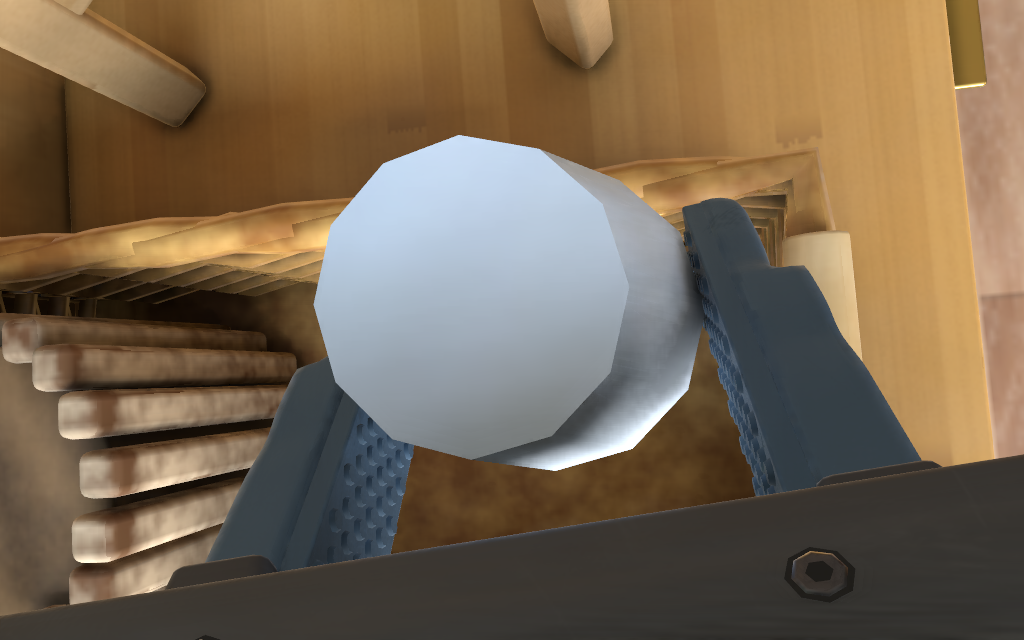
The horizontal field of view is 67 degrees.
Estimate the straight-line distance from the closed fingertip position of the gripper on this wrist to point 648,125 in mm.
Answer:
174

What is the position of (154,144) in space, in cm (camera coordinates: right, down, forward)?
(-15.8, -7.7, 34.4)

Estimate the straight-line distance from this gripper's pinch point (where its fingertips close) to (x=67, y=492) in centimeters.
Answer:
14.7

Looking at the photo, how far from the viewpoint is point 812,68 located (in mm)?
295

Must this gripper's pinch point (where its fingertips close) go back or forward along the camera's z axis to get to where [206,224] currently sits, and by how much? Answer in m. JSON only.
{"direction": "forward", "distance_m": 0.072}

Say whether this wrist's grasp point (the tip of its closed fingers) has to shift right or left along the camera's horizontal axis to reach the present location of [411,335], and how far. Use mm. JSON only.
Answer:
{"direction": "left", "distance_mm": 18}

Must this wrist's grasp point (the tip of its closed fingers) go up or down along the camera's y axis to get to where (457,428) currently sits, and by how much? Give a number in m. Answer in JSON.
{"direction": "down", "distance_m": 0.019}

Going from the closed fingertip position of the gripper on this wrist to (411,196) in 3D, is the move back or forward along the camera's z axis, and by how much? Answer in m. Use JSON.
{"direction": "back", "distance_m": 0.069}

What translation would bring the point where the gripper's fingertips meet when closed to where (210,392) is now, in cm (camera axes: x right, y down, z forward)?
(-10.2, 3.0, 9.0)

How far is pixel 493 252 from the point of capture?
8.1 cm

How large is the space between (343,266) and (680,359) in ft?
0.186

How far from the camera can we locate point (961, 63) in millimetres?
306

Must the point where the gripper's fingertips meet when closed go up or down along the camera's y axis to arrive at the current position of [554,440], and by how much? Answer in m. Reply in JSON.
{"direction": "down", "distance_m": 0.021}

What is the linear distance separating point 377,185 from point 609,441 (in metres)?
0.050

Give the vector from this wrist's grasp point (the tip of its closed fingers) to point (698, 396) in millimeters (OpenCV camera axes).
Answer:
(62, 36, 141)

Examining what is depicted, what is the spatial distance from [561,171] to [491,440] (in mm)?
29

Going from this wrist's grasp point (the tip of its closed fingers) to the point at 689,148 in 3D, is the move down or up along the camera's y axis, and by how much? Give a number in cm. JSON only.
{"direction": "up", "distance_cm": 5.9}

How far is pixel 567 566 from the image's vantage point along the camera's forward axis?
63mm

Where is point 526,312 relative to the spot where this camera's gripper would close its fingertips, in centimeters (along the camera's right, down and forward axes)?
(-0.6, 0.7, -7.2)

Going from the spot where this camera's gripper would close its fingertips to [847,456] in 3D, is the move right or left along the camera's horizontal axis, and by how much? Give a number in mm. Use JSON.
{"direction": "right", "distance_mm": 27}
